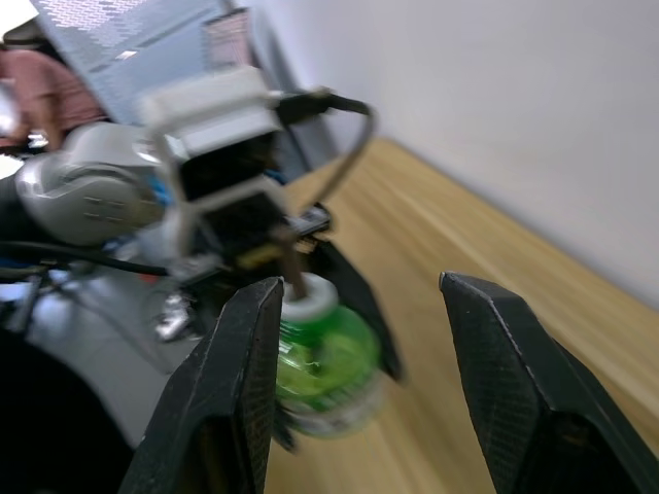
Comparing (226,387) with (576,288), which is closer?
(226,387)

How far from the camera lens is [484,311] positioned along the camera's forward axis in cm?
7.8

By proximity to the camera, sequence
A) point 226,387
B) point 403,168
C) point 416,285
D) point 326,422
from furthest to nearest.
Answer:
1. point 403,168
2. point 416,285
3. point 326,422
4. point 226,387

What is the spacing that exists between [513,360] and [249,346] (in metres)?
0.044

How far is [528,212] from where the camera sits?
37.6cm

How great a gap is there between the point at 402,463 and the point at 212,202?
0.184 m

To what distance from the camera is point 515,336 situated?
0.223 feet

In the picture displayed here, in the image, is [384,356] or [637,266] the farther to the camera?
[637,266]

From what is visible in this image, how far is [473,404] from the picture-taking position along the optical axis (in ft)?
0.274

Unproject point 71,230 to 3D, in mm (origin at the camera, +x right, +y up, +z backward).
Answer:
(-157, 9, -243)

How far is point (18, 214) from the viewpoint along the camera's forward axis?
0.245 meters

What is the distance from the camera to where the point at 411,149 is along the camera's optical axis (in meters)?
0.556

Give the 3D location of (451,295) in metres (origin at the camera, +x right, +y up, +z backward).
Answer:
(0.029, -0.012, -0.097)

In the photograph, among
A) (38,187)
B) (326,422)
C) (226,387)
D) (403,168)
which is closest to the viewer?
(226,387)

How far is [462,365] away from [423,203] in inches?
13.43

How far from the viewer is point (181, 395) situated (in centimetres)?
6.2

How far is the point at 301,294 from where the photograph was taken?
0.150 meters

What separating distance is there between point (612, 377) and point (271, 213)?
219 mm

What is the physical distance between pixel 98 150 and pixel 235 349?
0.214m

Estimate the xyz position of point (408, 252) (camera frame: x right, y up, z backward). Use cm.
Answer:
(7.2, -0.7, -36.8)

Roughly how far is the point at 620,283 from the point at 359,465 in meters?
0.236

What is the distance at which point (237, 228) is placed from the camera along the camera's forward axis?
0.169 metres
